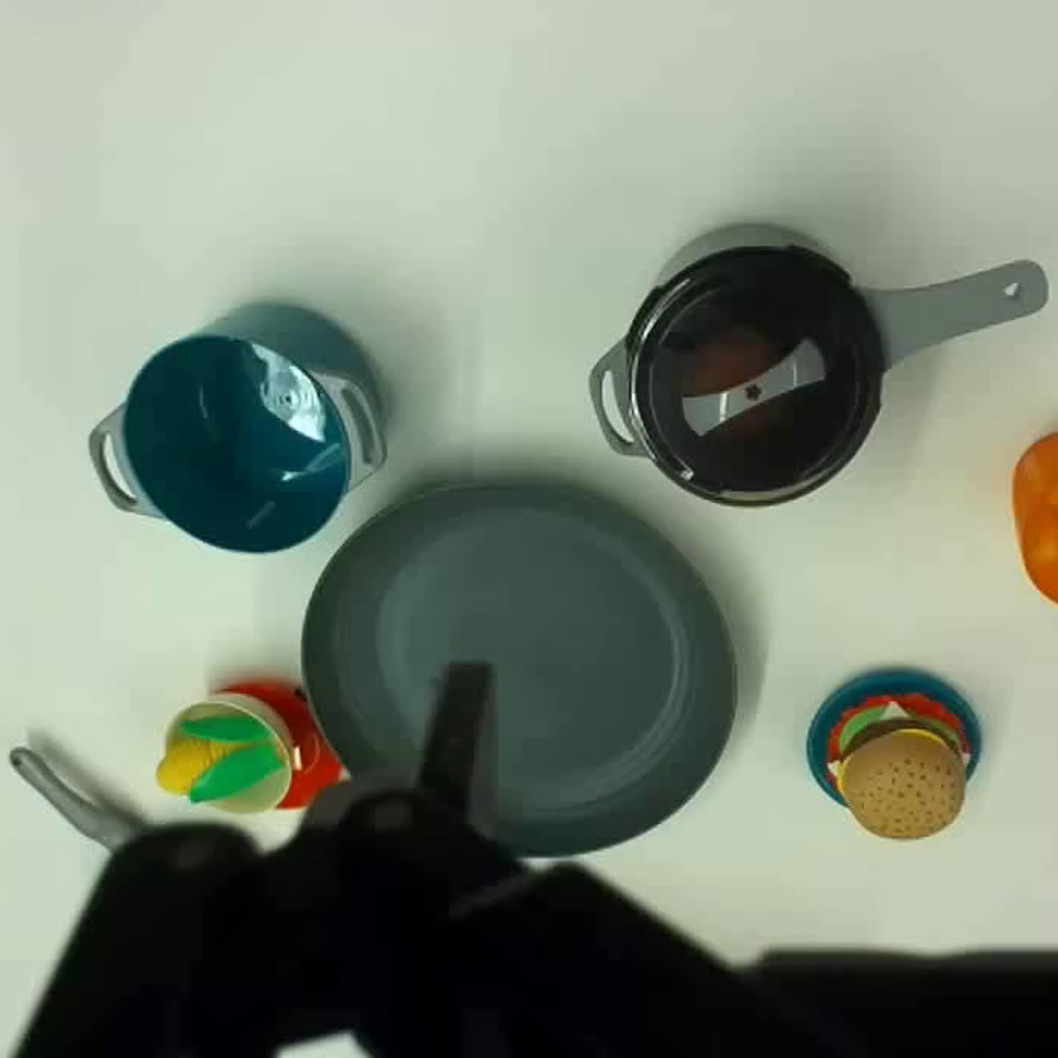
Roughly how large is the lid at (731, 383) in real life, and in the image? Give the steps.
Real size ~ 11.1 cm
Edges: (638, 416), (877, 332)
Size in pixels = sqrt((877 - 638)**2 + (416 - 332)**2) = 253 px
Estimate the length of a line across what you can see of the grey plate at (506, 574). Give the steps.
Real size ~ 25.1 cm
Edges: (327, 567), (720, 750)
Size in pixels = sqrt((720 - 327)**2 + (750 - 567)**2) = 434 px
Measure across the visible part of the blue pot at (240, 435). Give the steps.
Real size ~ 13.3 cm
Edges: (160, 518), (344, 333)
Size in pixels = sqrt((344 - 160)**2 + (518 - 333)**2) = 261 px
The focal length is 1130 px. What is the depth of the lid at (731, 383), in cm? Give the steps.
Depth = focal length * real size / size in pixels = 1130 * 11.1 / 253 = 49.6 cm
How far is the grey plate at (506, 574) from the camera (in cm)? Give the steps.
Depth = focal length * real size / size in pixels = 1130 * 25.1 / 434 = 65.4 cm
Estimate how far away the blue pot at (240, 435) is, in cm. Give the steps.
Depth = focal length * real size / size in pixels = 1130 * 13.3 / 261 = 57.6 cm
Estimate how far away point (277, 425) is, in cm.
63.1
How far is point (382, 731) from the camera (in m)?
0.683
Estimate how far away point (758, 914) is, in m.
0.746
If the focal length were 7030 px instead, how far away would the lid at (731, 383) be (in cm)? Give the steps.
Depth = focal length * real size / size in pixels = 7030 * 11.1 / 253 = 308.4 cm
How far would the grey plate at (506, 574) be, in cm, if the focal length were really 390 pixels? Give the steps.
Depth = focal length * real size / size in pixels = 390 * 25.1 / 434 = 22.6 cm
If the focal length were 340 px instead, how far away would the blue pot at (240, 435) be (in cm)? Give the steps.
Depth = focal length * real size / size in pixels = 340 * 13.3 / 261 = 17.3 cm
